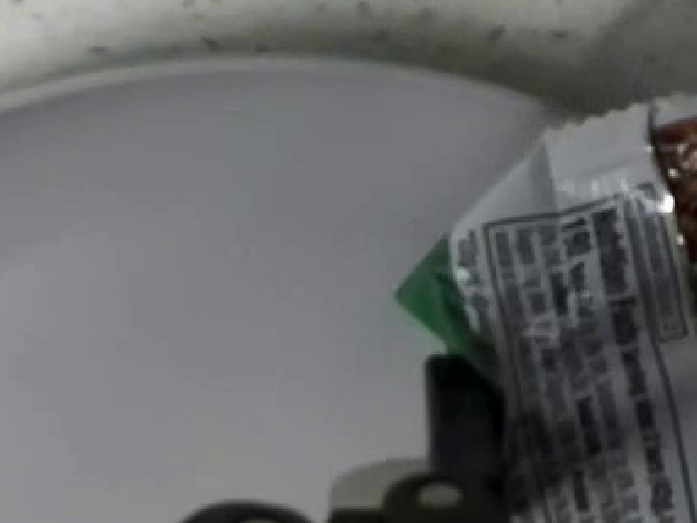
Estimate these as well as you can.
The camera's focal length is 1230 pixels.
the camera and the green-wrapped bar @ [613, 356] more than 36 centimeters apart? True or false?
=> false
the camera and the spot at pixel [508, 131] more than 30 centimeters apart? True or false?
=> false
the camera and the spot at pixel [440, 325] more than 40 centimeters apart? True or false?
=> false
